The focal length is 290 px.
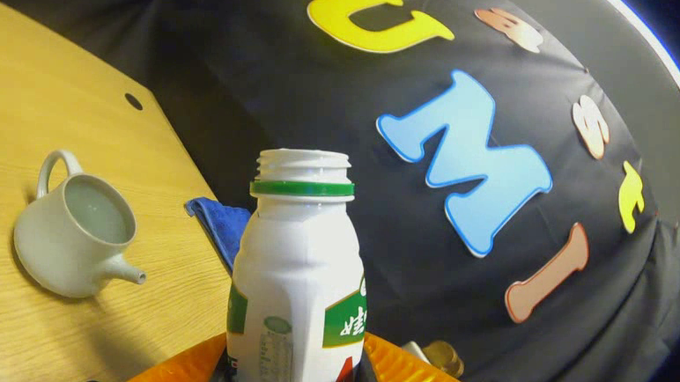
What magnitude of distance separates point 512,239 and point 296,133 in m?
0.509

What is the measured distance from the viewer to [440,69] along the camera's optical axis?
536 mm

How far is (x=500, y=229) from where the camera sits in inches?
19.95

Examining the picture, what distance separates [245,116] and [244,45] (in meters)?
0.210

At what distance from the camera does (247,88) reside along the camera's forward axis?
0.531 m

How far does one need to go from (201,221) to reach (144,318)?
23.7cm

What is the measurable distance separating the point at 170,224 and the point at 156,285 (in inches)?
5.05

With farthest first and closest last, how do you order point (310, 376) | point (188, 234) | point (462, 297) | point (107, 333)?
point (462, 297), point (188, 234), point (107, 333), point (310, 376)

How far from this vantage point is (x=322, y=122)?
52.2 cm

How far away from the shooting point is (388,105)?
523 millimetres

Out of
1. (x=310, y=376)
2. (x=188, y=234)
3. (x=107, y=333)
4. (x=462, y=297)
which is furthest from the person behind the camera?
(x=462, y=297)

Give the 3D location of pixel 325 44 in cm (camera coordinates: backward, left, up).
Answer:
(-53.7, 1.6, 36.5)

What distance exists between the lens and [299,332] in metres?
0.081

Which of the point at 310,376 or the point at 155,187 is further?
the point at 155,187

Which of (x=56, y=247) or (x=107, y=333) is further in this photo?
(x=107, y=333)

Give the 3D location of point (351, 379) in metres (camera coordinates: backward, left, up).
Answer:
(-0.096, -0.010, -0.092)

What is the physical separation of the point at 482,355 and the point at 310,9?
100.4cm

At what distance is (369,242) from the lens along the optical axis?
1.649 feet

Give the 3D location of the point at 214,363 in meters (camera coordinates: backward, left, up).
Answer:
(-0.089, 0.051, -0.084)

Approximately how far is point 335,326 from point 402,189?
0.442m

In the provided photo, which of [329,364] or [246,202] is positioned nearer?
[329,364]

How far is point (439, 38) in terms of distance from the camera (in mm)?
550

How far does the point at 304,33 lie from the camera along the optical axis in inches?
21.25
